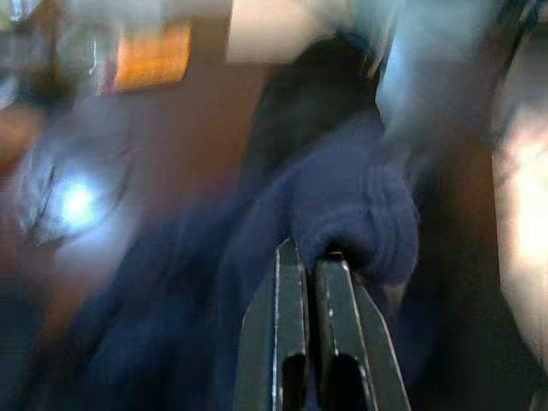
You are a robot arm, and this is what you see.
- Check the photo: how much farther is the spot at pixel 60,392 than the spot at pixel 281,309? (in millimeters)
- 105 mm.
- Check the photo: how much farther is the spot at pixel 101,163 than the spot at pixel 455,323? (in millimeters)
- 297 mm.
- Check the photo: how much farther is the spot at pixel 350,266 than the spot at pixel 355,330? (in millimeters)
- 24 mm.
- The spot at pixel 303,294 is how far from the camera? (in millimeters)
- 74 mm.
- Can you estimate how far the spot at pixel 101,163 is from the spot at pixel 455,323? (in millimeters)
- 459 mm.
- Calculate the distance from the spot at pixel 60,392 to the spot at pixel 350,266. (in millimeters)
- 173 mm.
